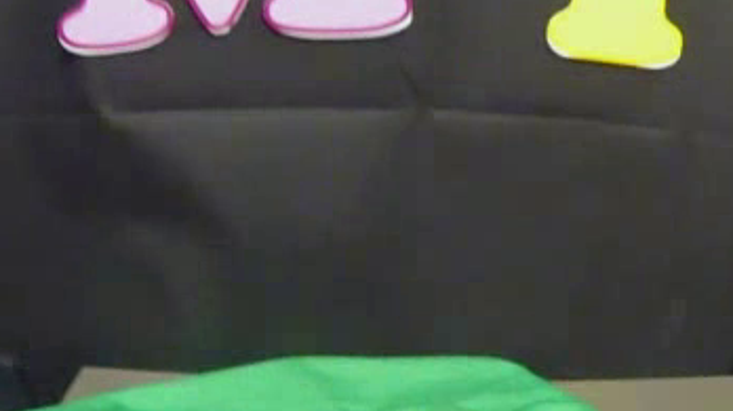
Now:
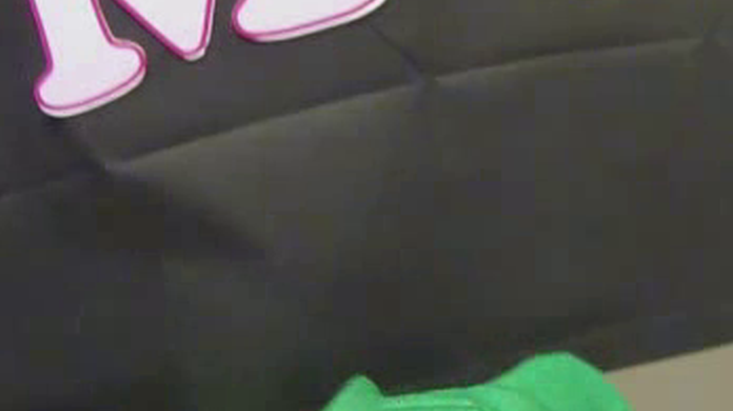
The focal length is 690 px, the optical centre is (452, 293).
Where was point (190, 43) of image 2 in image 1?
[219, 18]
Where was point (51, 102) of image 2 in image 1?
[71, 38]
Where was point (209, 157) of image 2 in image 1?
[200, 129]
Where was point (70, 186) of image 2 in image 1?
[60, 123]
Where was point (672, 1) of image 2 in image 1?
[662, 91]
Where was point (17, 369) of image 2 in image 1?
out of view
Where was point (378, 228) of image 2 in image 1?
[332, 237]
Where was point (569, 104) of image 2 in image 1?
[543, 161]
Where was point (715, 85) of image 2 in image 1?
[679, 173]
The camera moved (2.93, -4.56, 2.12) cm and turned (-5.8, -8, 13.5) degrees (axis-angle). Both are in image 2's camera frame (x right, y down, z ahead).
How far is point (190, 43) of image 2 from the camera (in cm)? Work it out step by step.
Match in image 1: (219, 18)
Lens distortion: too large to triangulate
Depth by eye ≈ 58.8 cm
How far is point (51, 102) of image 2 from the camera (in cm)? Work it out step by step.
Match in image 1: (71, 38)
Lens distortion: too large to triangulate
Depth by eye ≈ 58.0 cm
